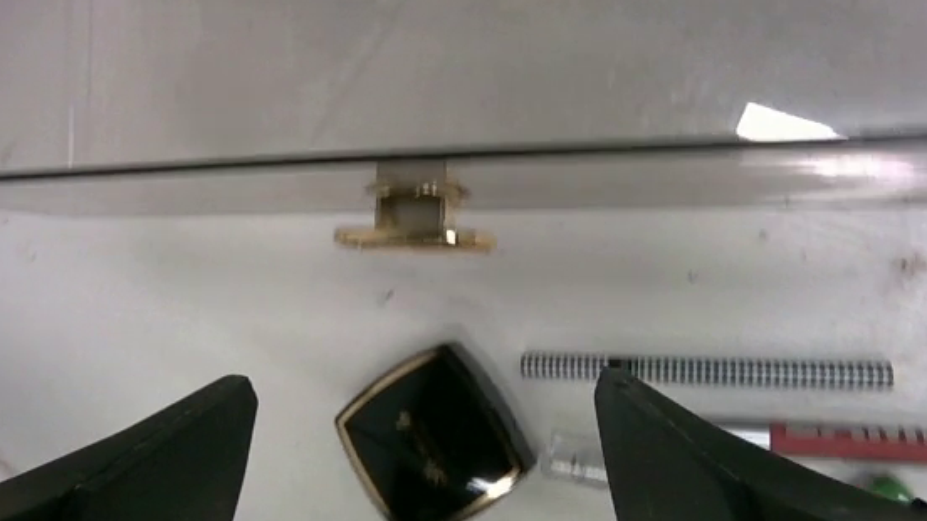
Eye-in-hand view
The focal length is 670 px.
Operator: Find the real distance, not the image one, between the desk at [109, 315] and the open drawer at [662, 178]. Answer in m. Answer in a sentence.
Robot: The distance of the desk from the open drawer is about 0.283 meters.
Operator: The desk and the dark compact: which is further from the camera? Answer in a sentence.
Robot: Comparing the desk with the dark compact, the object at greater depth is the desk.
Operator: What width must the gripper clear to close on the dark compact? Answer in m. Answer in a sentence.
Robot: The dark compact has a width of 0.066 meters.
